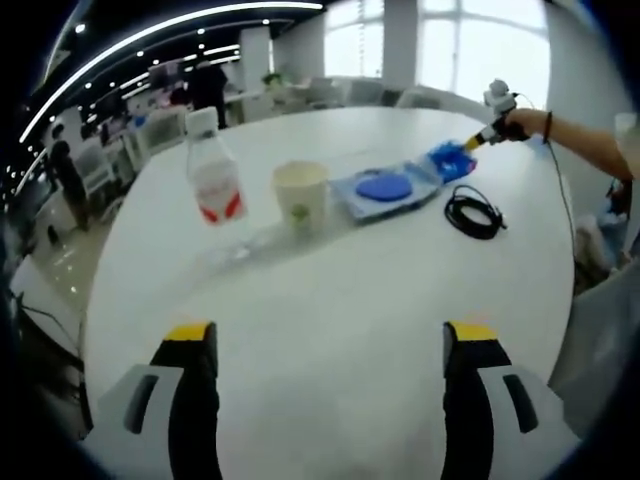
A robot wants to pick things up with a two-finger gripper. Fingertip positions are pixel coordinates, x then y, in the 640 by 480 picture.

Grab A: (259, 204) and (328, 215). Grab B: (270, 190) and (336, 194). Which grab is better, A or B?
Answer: B

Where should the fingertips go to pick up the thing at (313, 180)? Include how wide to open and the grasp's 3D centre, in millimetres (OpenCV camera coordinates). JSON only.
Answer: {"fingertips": [[266, 198], [337, 191]], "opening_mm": 88, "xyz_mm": [-32, -49, 259]}

